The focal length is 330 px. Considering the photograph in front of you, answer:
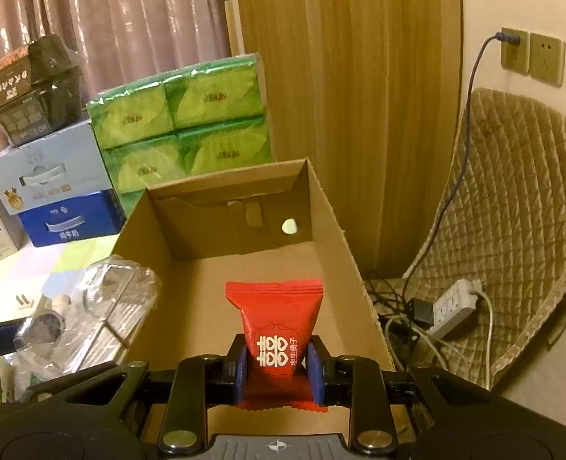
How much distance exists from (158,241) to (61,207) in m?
0.272

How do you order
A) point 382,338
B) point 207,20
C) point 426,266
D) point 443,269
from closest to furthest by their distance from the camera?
1. point 382,338
2. point 443,269
3. point 426,266
4. point 207,20

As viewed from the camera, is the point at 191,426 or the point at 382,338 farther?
the point at 382,338

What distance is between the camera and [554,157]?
0.389 metres

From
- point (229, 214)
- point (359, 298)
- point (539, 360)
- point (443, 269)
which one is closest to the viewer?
point (359, 298)

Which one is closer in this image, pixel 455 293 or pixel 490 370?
pixel 490 370

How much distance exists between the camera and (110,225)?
54.5cm

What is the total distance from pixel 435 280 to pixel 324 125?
0.458m

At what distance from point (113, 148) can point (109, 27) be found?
116.3 cm

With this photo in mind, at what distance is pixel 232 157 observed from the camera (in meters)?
0.477

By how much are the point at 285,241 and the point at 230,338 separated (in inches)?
6.46

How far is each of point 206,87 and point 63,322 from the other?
1.221ft

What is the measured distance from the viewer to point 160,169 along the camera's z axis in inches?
18.97

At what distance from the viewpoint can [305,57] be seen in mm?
610

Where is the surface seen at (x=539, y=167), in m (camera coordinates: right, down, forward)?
(0.425, -0.117, 0.427)

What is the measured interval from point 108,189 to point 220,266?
25.3cm

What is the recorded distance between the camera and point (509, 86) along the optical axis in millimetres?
512

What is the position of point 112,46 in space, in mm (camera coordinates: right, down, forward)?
(-754, -853, 1192)

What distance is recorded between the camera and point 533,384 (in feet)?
1.684

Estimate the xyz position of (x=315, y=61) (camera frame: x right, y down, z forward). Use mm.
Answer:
(65, -346, 616)

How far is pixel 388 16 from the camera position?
0.571 metres

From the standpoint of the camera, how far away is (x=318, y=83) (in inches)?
25.42

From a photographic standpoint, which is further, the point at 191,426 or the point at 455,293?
the point at 455,293
